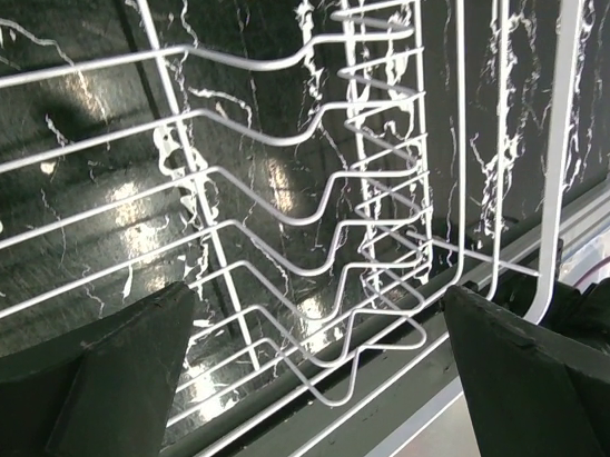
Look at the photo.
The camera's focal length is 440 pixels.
pixel <462, 28> distance from lens (mm): 330
pixel <560, 320> rearward offset from pixel <274, 186> (mm): 155
closer to camera (pixel <318, 196> vs pixel <107, 122>): pixel <107, 122>
pixel <560, 320> → pixel <274, 186> length (mm): 347
pixel <121, 416> z distance from camera (mm): 96
pixel <281, 166> depth (from camera) (mm): 278
